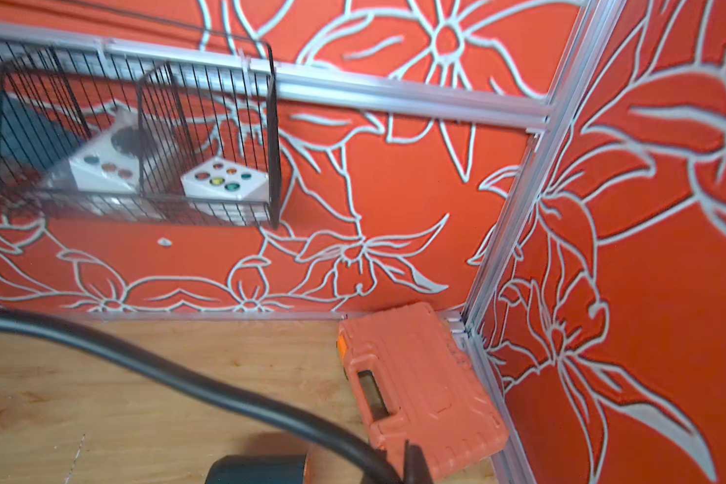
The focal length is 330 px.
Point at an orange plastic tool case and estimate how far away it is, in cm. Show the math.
Location: (430, 408)
Endpoints: (378, 312), (456, 471)
Span in the image = √((456 - 378)² + (471 - 312)²) = 177 px
True span ≈ 26.7 cm
Depth = focal length × true span / span in the image = 330 × 26.7 / 177 = 49.8 cm
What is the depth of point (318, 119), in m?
0.467
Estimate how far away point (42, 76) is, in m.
0.359
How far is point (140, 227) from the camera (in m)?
0.519
